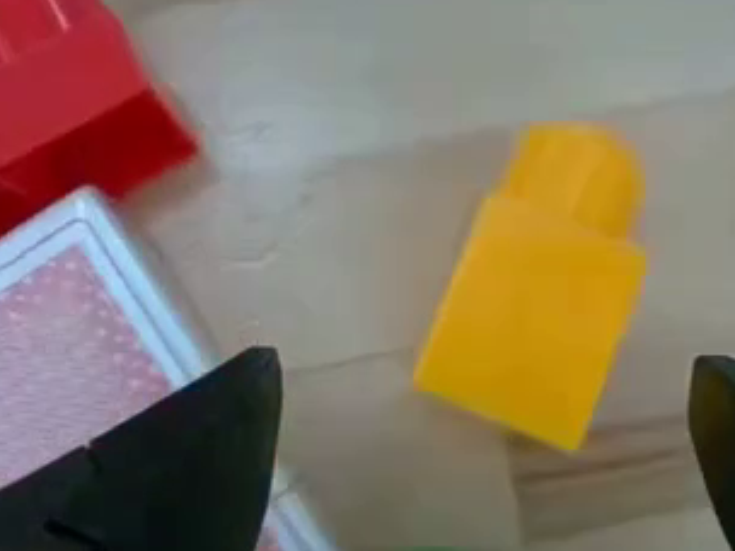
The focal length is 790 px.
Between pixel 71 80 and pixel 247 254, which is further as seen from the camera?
pixel 247 254

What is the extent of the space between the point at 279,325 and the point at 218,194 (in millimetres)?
31

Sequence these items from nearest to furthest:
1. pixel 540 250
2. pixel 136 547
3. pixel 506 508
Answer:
pixel 136 547, pixel 540 250, pixel 506 508

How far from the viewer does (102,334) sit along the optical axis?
5.78 inches

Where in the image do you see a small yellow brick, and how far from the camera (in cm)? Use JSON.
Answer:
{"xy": [535, 310], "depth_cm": 13.3}

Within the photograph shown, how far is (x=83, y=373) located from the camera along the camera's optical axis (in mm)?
146

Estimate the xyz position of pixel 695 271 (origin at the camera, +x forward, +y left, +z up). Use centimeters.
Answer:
(16.3, -7.0, 0.1)

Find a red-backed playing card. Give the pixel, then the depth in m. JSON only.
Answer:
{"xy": [6, 392], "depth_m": 0.146}

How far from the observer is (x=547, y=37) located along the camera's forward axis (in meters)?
0.170

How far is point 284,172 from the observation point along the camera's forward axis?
0.169 metres

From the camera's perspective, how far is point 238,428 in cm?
8.9

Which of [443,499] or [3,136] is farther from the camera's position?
[443,499]

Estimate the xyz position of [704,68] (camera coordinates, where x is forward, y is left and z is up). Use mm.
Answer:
(168, -75, 46)

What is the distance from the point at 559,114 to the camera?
16.8 cm

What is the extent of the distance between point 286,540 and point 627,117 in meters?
0.111

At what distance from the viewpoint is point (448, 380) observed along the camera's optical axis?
13.2 cm

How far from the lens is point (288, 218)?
0.549 ft

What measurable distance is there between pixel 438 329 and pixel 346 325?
35 mm
